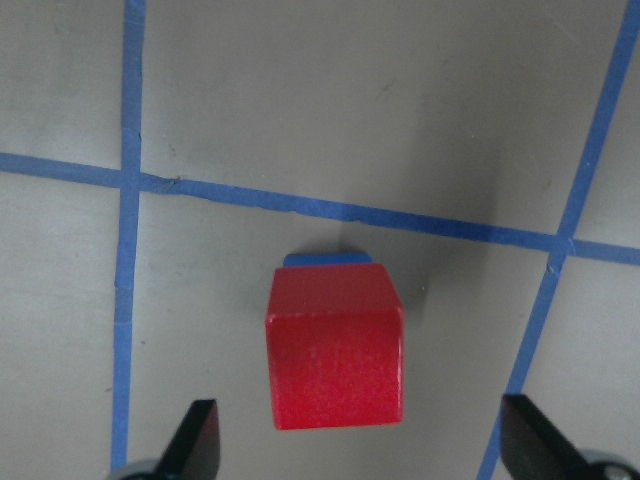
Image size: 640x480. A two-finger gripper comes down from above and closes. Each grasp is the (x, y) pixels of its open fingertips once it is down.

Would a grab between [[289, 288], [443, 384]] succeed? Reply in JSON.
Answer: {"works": false, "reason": "finger_hits_object"}

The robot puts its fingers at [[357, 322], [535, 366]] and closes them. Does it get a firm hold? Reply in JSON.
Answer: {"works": false, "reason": "finger_hits_object"}

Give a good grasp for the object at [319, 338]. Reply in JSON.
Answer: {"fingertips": [[247, 336], [418, 328]]}

